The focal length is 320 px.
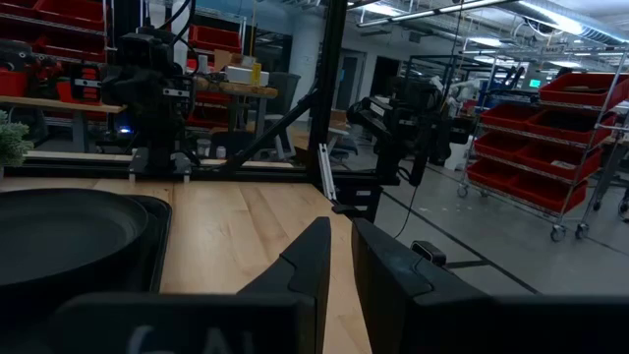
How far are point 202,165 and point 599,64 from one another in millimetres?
5399

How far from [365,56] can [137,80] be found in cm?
469.0

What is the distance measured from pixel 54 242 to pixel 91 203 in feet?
0.289

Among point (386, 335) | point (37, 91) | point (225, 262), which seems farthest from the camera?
point (37, 91)

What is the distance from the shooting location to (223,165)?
754 millimetres

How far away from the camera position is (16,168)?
59.7cm

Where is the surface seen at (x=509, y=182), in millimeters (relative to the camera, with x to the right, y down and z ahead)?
(1814, 21, 2978)

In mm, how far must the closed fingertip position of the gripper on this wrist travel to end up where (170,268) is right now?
366

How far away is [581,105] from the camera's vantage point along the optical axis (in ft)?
7.397

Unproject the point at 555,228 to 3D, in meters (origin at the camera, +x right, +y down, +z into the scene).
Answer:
(2.063, 0.419, 2.722)

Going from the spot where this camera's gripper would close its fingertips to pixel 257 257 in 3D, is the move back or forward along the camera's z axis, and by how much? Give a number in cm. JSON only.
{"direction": "forward", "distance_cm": 35.3}

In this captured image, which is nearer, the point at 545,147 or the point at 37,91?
the point at 37,91

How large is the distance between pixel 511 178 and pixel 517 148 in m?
0.282

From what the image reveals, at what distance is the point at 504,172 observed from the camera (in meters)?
3.088

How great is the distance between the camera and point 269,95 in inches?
88.86

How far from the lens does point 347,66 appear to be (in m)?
4.782

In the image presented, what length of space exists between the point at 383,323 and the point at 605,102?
288.3 cm

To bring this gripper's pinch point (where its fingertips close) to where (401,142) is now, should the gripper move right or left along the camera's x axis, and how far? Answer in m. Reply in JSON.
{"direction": "right", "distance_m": 0.213}

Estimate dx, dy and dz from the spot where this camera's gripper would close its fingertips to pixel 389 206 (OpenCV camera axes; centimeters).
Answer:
(67.0, 23.2, 287.8)

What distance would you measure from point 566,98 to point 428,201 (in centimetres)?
142.9

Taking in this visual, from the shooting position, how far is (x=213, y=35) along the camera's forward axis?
11.639 ft

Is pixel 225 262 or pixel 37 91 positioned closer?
pixel 225 262

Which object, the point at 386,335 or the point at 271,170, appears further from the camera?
the point at 271,170

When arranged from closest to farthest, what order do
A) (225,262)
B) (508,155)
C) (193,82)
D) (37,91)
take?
(225,262) < (193,82) < (37,91) < (508,155)

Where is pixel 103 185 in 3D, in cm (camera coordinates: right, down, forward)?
(-41.5, 1.0, 61.3)

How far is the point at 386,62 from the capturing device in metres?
4.871

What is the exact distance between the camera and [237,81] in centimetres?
228.3
